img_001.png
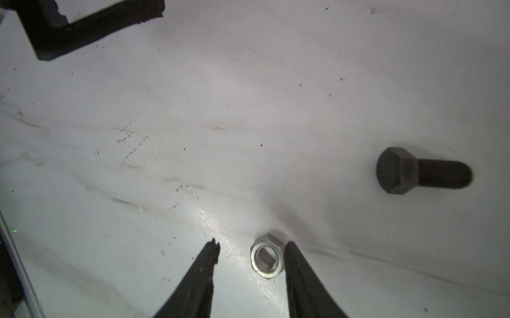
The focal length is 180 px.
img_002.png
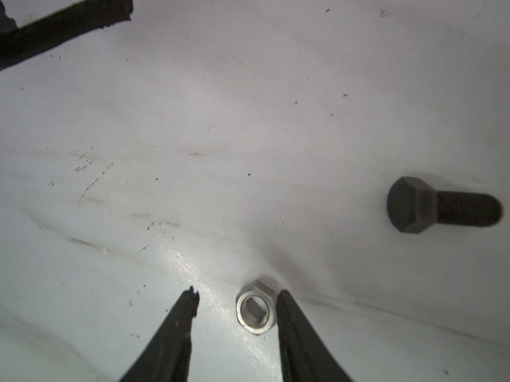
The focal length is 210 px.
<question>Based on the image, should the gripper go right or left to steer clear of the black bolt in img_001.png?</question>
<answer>Left.</answer>
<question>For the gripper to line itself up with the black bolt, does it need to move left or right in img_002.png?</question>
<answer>Right.</answer>
